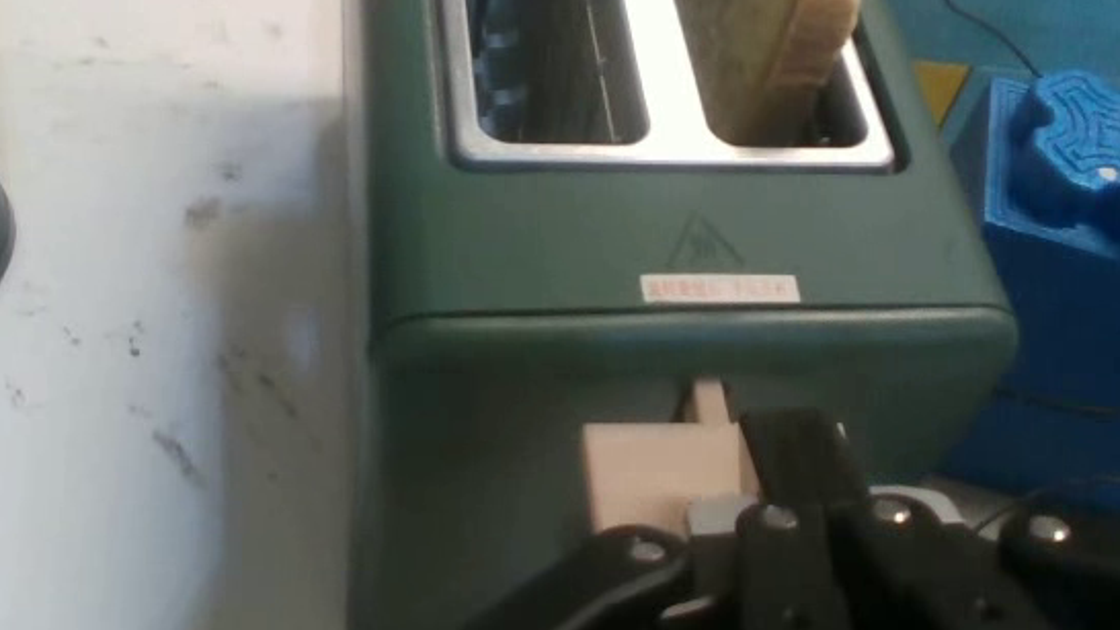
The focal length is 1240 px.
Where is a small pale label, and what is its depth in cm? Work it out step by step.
Position in the image: (663, 290)
Edges: (643, 289), (796, 289)
Span in the image = 796 - 643 = 153 px
True span ≈ 2.9 cm
Distance = focal length · true span / span in the image = 1240 · 2.9 / 153 = 23.5 cm
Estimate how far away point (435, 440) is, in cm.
23.6
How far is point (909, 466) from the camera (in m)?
0.271
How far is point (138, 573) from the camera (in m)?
0.339
